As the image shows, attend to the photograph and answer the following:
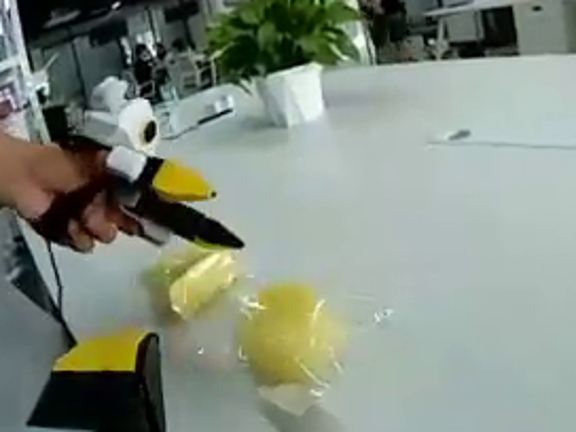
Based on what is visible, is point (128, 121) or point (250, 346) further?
point (128, 121)

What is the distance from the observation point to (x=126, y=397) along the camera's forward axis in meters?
0.09

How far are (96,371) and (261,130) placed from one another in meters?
0.98

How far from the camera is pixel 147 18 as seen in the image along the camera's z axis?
5.90 metres

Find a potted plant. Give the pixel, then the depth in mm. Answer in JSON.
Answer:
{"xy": [286, 34], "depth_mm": 887}

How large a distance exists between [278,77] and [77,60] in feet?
18.93

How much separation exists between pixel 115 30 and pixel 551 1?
5588mm

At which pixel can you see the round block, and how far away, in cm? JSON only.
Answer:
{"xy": [289, 331], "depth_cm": 32.4}

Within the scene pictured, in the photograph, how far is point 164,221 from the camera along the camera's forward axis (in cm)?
38.2

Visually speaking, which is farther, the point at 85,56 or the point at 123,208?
the point at 85,56

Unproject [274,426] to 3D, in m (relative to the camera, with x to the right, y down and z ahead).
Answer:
(-0.019, 0.147, 0.292)

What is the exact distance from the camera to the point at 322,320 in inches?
12.83

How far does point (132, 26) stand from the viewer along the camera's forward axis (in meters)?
5.83

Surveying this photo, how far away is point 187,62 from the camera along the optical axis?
5.95m

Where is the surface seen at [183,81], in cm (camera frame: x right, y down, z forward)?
(-154.3, -178.5, 598.7)

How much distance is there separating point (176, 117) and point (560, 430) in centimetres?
151.1

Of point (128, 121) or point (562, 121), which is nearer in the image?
point (128, 121)

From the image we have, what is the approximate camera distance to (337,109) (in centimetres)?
103.0

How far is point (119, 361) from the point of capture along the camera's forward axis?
0.10 m
